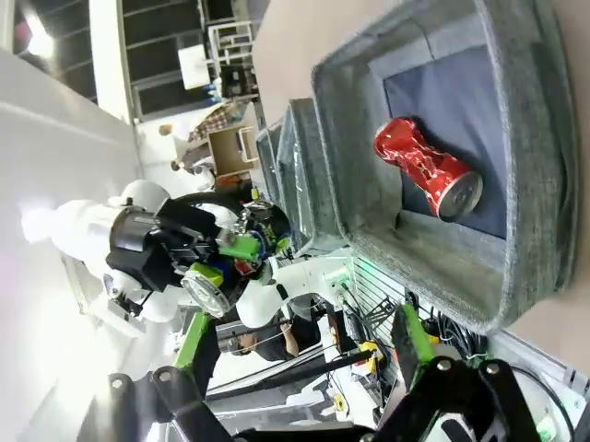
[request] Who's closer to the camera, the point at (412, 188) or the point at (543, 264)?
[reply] the point at (543, 264)
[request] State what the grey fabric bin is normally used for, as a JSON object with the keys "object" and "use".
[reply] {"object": "grey fabric bin", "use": "storing and organizing small items"}
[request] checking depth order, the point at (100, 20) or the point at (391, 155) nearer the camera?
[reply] the point at (391, 155)
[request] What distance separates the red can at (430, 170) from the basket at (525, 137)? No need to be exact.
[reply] 13 centimetres
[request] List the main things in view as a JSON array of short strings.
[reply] ["crushed red can", "grey fabric bins", "table", "black and green gripper fingers", "white robot arm", "cables", "cardboard box", "people"]
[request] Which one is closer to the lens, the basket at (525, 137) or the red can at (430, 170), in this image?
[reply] the basket
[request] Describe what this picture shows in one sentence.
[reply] A crushed red can lies in a grey fabric bin on a table, with more grey bins, robotic equipment, cables and a couple of people in the room behind it.
